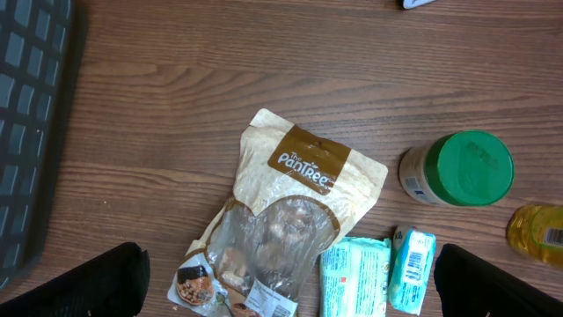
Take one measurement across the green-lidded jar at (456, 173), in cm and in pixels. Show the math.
Physical span ≈ 6.2 cm
Edge pixels: (456, 133), (456, 205)
Span in the image = 205 - 133 = 72 px
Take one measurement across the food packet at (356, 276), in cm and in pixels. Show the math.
Physical span ≈ 6.6 cm
Edge pixels: (321, 276), (388, 276)
Span in the image = 388 - 321 = 67 px
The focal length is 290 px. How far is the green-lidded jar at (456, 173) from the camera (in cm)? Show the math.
Depth = focal length · physical span / span in the image = 290 · 6.2 / 72 = 25.0 cm
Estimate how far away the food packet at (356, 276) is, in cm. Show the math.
Depth = focal length · physical span / span in the image = 290 · 6.6 / 67 = 28.6 cm
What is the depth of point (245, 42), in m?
0.344
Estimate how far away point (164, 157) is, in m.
0.327
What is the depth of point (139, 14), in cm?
34.8
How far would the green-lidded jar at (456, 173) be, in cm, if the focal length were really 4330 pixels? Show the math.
Depth = focal length · physical span / span in the image = 4330 · 6.2 / 72 = 372.9 cm
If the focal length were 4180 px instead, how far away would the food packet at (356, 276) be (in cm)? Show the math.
Depth = focal length · physical span / span in the image = 4180 · 6.6 / 67 = 411.8 cm
